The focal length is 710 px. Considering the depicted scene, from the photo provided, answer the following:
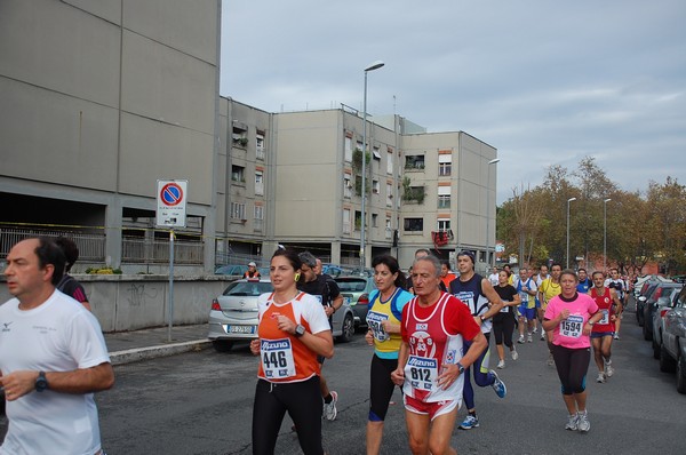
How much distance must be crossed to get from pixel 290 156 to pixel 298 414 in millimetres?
48684

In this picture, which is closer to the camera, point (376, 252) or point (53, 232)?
point (53, 232)

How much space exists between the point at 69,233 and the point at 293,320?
15.3 m

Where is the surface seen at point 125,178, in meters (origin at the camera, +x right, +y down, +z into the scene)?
(-7.01, -1.56, 22.78)

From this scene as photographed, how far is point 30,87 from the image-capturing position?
19.9 metres

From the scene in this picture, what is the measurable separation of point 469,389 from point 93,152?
17.1 meters

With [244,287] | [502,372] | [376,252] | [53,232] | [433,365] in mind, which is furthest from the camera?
[376,252]

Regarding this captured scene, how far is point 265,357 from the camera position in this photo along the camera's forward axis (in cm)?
487

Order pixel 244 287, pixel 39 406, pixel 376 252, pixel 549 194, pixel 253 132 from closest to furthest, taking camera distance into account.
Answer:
pixel 39 406
pixel 244 287
pixel 253 132
pixel 376 252
pixel 549 194

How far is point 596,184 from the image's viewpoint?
2788 inches

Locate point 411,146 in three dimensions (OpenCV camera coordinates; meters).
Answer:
(5.90, -6.99, 61.38)

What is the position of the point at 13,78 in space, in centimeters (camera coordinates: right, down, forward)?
(-903, -408, 1938)

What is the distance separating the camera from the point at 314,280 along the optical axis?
862 centimetres

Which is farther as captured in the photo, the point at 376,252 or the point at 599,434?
the point at 376,252

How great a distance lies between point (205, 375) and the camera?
11383mm

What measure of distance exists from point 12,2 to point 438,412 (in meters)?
18.9

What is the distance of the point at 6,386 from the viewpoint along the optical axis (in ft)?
9.95

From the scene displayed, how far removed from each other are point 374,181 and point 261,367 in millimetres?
52283

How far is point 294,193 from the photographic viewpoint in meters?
53.0

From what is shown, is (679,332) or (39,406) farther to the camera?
(679,332)

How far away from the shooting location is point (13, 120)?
64.0 feet

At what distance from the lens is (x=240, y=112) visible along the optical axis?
48.7 metres

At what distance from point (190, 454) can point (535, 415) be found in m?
4.29
